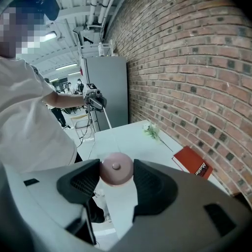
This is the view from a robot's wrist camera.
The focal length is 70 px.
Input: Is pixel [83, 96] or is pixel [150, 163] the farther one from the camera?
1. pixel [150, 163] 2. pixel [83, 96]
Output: 2.
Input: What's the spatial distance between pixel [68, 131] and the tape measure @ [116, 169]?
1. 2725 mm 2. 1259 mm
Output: 1.
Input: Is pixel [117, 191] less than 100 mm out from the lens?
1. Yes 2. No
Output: 2.
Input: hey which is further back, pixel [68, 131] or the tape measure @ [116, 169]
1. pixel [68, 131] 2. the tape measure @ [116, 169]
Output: 1.
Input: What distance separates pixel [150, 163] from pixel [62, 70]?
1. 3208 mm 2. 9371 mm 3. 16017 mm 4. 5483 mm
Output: 4.
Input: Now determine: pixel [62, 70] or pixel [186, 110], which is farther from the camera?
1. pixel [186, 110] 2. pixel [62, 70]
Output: 2.
